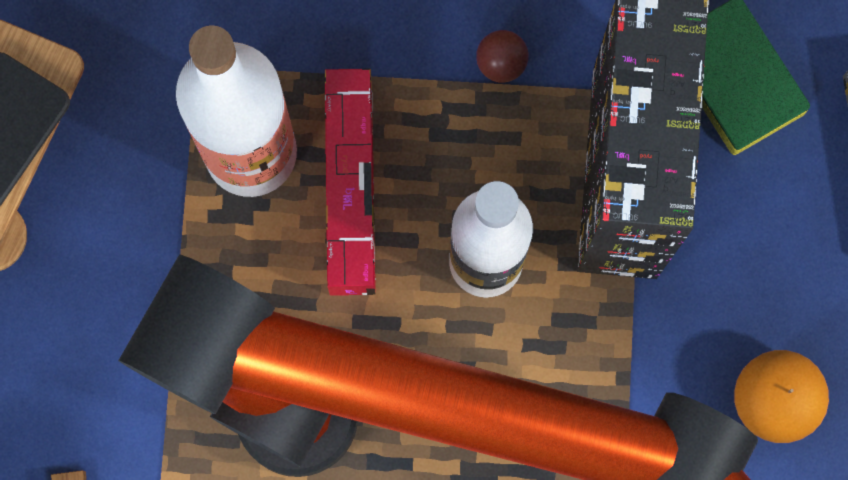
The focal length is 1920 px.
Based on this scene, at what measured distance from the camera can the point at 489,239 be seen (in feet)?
4.549

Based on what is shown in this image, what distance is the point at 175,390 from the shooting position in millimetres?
1227

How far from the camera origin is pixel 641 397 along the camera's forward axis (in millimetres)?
1544

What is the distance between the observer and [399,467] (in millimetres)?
1532

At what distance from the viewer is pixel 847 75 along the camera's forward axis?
5.175 ft

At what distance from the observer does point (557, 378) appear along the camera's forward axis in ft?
5.069

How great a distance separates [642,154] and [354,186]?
0.884 ft

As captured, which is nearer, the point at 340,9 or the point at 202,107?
the point at 202,107

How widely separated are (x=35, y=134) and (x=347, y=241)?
0.838 feet

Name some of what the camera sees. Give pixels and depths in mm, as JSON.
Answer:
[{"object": "box", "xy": [643, 137], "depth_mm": 1360}]

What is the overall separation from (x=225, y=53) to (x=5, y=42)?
266 millimetres

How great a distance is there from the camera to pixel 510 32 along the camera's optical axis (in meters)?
1.564

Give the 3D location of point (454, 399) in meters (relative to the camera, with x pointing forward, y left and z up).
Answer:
(1.287, -0.020, -0.107)

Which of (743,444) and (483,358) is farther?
(483,358)

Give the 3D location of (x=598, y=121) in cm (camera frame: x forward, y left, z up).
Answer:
(147.1, -13.3, 9.1)

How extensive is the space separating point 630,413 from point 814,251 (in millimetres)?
306

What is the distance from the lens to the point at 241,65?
1.336 metres

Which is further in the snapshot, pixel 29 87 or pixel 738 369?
pixel 738 369
